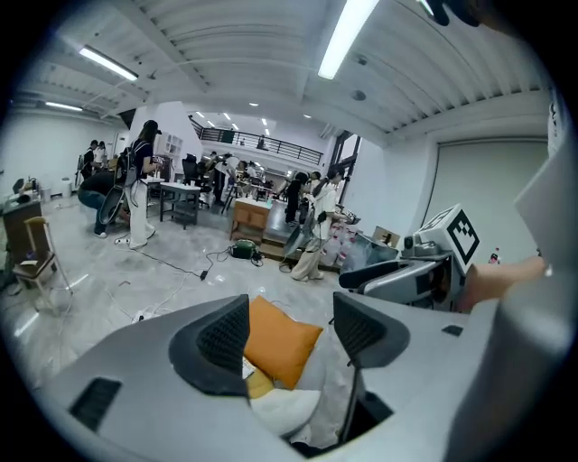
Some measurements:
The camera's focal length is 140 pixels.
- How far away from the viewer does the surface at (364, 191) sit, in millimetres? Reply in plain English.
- From the lens, the surface at (364, 191) is about 2762 millimetres away.
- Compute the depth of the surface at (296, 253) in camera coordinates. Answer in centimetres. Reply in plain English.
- The camera is separated from the surface at (296, 253) by 221.2 centimetres.
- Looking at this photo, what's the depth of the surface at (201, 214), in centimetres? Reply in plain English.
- The surface at (201, 214) appears at a camera distance of 243.7 centimetres.
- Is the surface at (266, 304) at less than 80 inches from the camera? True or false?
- true
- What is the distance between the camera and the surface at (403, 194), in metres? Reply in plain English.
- The surface at (403, 194) has a depth from the camera of 1.679 metres.
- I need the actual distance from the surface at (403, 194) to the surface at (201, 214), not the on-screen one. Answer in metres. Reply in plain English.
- Measured in 3D, the distance from the surface at (403, 194) to the surface at (201, 214) is 3.550 metres.
